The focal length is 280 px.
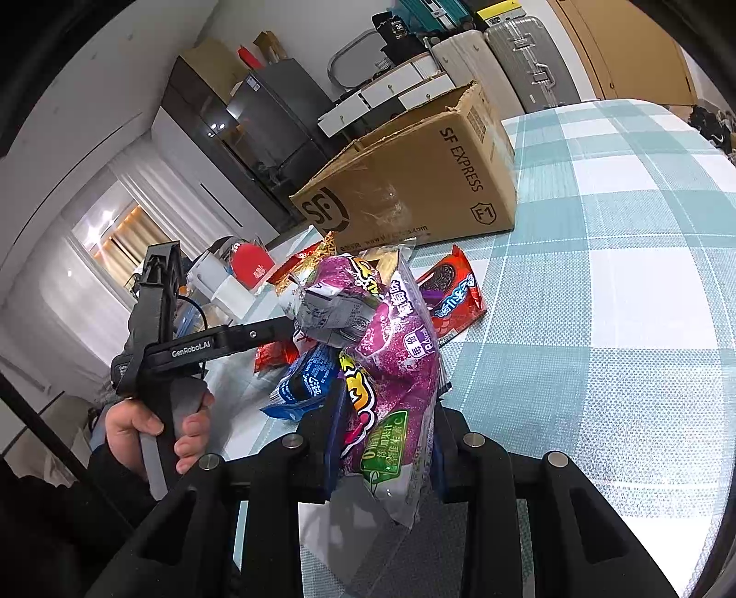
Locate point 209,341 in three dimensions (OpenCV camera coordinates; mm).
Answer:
(-122, 16, 176)

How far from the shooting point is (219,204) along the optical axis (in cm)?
281.8

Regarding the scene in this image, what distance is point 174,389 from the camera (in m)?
0.184

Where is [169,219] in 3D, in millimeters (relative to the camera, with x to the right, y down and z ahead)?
(-2568, -1210, 2553)

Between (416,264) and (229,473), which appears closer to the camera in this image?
(229,473)

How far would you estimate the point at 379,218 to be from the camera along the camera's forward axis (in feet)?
0.788

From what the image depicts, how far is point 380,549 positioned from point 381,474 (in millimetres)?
67

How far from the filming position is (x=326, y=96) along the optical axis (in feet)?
5.913

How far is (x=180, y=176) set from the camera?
256.4cm

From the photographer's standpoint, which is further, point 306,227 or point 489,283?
point 306,227

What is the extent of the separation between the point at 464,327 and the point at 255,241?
3.060 ft

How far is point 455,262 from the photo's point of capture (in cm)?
16.3

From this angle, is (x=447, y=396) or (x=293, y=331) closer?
(x=447, y=396)

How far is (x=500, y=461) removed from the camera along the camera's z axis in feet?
0.215

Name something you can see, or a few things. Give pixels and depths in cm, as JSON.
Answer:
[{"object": "blue packet", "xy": [306, 382], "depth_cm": 14.4}, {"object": "red biscuit packet", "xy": [453, 295], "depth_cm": 14.7}, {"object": "purple snack bag", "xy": [391, 368], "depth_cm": 9.6}]

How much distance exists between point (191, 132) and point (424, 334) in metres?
3.400

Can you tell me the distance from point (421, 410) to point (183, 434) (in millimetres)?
208

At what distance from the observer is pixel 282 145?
6.146ft
